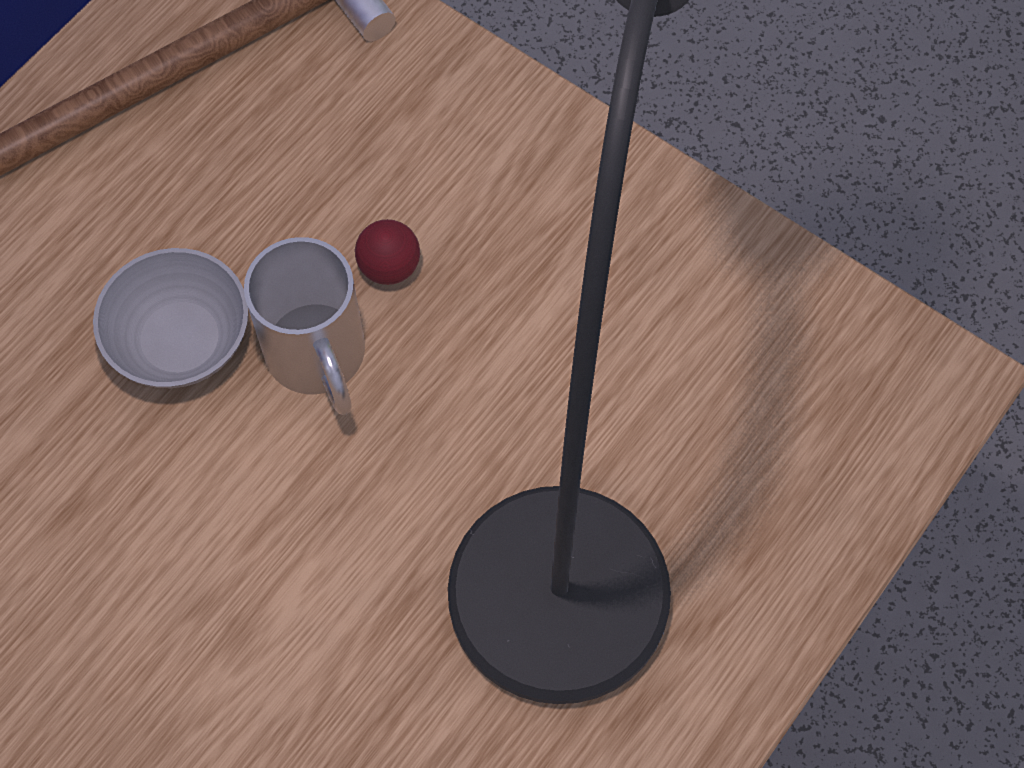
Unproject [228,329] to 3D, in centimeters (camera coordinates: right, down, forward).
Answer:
(-18.4, -3.5, 108.2)

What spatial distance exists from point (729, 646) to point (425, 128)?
41.4cm

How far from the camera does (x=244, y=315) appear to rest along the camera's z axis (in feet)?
3.472

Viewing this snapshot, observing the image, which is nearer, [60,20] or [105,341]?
[105,341]

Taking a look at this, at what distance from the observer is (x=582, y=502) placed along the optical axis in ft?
3.362

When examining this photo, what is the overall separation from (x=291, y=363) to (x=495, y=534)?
0.165 metres

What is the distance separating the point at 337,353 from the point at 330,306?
2.74 inches

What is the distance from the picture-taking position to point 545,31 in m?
1.954

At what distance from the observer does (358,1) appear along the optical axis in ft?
3.833

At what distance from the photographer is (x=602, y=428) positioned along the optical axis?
106.4 centimetres

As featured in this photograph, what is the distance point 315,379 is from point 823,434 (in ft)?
1.064

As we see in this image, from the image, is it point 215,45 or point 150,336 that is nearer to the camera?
point 150,336

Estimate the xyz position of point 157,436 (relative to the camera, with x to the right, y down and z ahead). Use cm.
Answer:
(-22.6, 3.3, 106.2)

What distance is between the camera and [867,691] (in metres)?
1.635

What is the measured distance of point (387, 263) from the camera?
3.518ft

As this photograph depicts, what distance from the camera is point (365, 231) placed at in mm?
1081

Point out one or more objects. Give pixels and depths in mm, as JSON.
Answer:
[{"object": "mug", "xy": [306, 300], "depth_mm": 1089}, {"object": "ball", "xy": [387, 252], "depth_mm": 1070}]

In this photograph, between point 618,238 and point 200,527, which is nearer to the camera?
point 200,527
